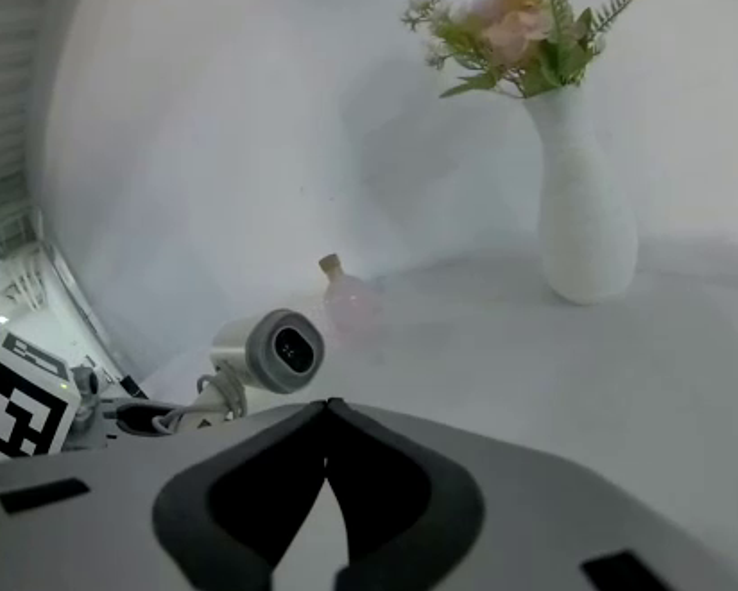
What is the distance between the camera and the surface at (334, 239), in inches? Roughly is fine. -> Close to 20 inches.
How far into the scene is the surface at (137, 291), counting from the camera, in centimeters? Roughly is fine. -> I'd say 99 centimeters.
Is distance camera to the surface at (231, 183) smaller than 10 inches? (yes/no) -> No.
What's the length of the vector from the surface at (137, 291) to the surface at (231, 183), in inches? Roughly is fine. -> It comes to 37 inches.
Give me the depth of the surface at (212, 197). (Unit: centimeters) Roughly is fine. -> I'd estimate 55 centimeters.
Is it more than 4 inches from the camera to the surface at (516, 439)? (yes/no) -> Yes.
